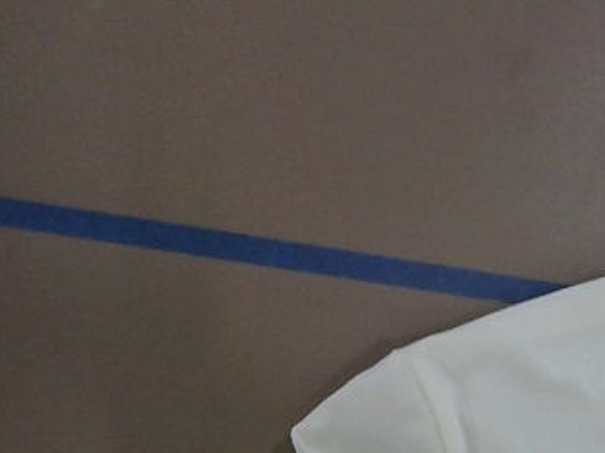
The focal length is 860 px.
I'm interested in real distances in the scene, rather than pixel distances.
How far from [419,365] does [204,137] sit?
111mm

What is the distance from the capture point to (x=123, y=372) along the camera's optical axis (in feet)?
0.957

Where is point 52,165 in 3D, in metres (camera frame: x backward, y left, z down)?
(-0.312, 0.086, -0.020)

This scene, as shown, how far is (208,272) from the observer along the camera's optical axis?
0.302m

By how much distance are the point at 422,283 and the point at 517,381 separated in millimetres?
48

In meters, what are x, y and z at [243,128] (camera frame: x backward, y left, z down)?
(-0.317, 0.021, -0.035)

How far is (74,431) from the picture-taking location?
0.286 meters

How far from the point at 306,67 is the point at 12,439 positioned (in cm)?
16.4

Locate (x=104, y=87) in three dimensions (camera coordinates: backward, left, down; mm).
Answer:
(-320, 69, -48)

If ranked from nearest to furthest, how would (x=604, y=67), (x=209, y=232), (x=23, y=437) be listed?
(x=23, y=437) < (x=209, y=232) < (x=604, y=67)

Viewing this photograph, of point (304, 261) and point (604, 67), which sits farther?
point (604, 67)

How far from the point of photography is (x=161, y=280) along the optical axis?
0.301 m

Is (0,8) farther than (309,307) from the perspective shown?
Yes

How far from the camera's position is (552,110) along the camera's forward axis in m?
0.322

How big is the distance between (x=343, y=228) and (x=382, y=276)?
0.022 m

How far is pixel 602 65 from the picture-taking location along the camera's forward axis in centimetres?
32.8

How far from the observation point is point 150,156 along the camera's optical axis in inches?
12.35

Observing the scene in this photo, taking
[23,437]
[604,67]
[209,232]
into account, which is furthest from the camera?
[604,67]

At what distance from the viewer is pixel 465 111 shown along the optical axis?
1.053ft

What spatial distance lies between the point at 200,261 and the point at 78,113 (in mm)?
69

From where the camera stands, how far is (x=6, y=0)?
329 millimetres

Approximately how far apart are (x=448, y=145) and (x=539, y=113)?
3.7 centimetres
